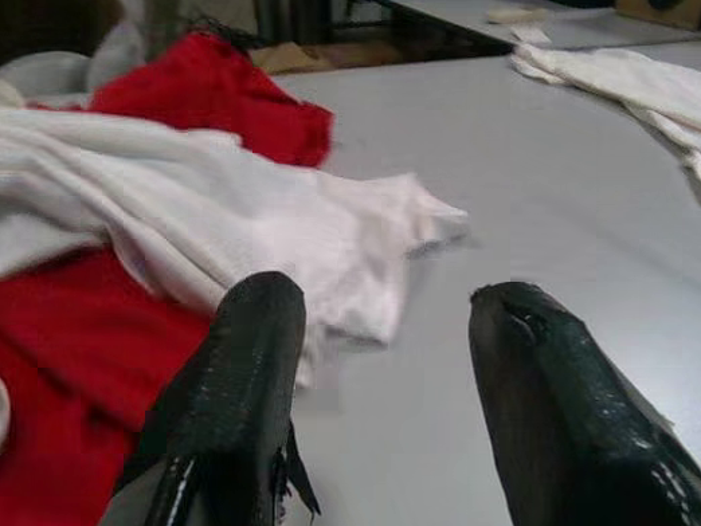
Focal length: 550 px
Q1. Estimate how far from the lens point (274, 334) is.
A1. about 78 mm

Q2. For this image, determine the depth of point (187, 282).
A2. about 233 mm

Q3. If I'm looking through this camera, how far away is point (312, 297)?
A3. about 288 mm

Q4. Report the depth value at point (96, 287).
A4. about 238 mm

